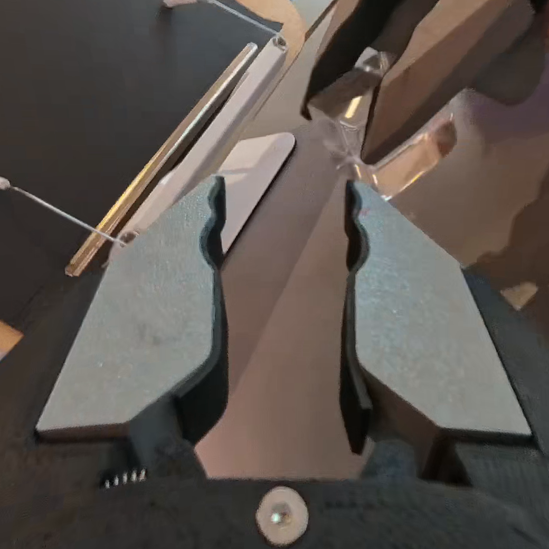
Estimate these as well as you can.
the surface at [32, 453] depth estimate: 6.5 centimeters
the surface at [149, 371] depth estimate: 7.4 centimeters
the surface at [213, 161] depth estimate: 27.5 centimeters
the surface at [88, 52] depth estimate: 27.0 centimeters
